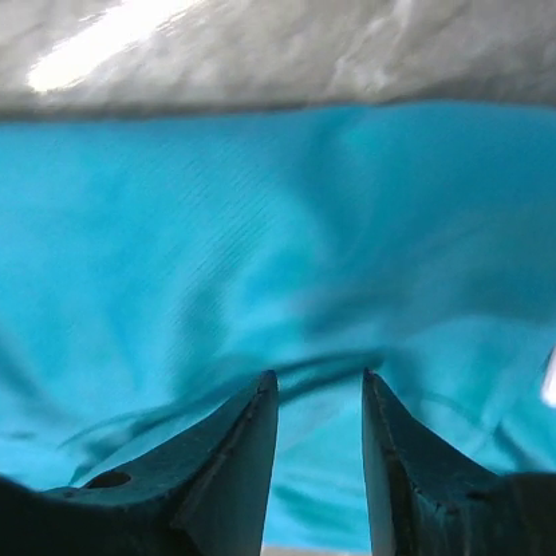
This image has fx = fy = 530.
Q: Is 5 cm more than the distance from the fingertips to the teal cloth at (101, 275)? (Y/N)
A: N
